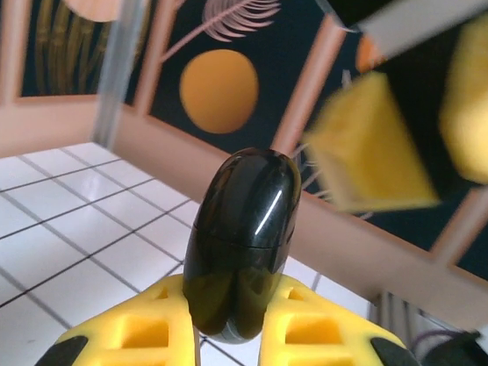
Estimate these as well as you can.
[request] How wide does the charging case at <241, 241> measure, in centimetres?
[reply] 2.2 centimetres.
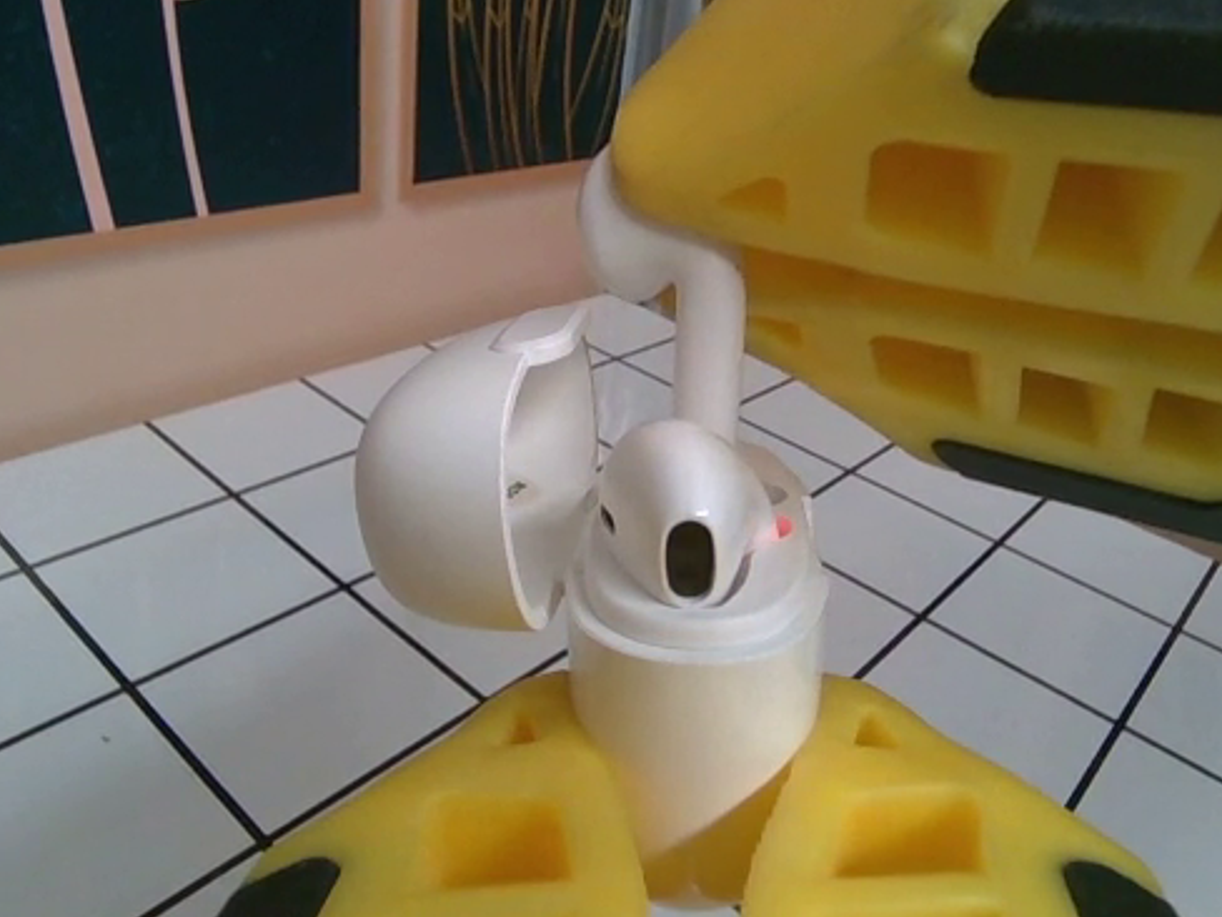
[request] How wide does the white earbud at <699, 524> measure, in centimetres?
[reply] 1.3 centimetres.
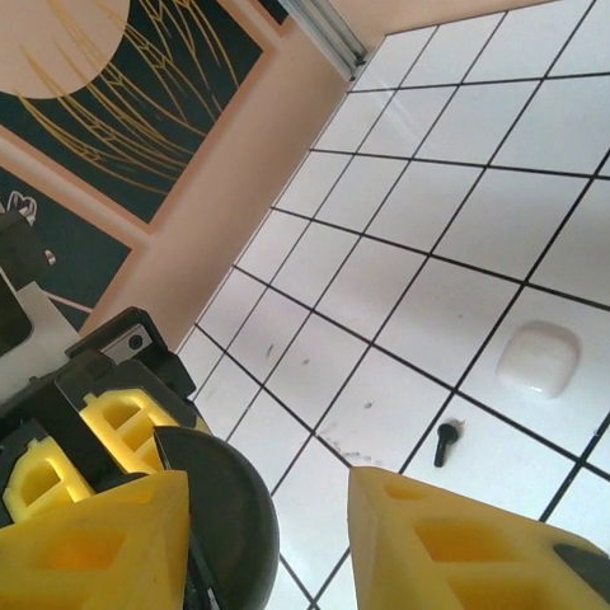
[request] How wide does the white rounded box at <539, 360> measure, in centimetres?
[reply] 4.9 centimetres.
